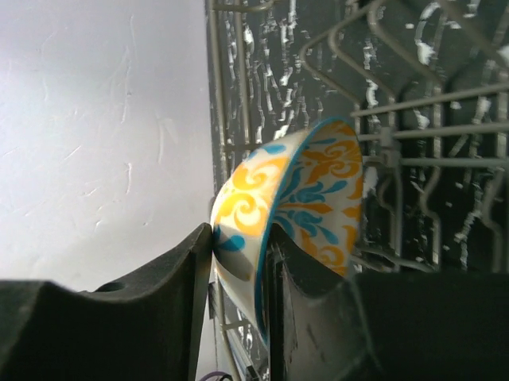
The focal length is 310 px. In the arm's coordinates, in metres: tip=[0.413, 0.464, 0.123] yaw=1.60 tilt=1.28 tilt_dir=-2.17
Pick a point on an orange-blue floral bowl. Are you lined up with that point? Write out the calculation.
Orange-blue floral bowl: pixel (299, 182)
Spot straight below the gripper: (397, 205)
Error right in the picture ≈ -0.028 m
Error up in the picture ≈ 0.012 m
Picture right, in the arm's axes = (cos(yaw), sin(yaw)) = (cos(1.60), sin(1.60)) = (-0.029, 1.000)
Picture up, in the arm's axes = (-sin(yaw), cos(yaw)) = (-1.000, -0.029)
Move = error right × picture right + error up × picture up = -0.028 × (-0.029, 1.000) + 0.012 × (-1.000, -0.029) = (-0.011, -0.028) m
Goal = tip + move = (0.413, 0.464) + (-0.011, -0.028) = (0.402, 0.436) m
Distance to move = √((-0.011)² + (-0.028)²) = 0.030 m
Lined up (within 0.02 m)? 0.030 ≥ 0.02, so no
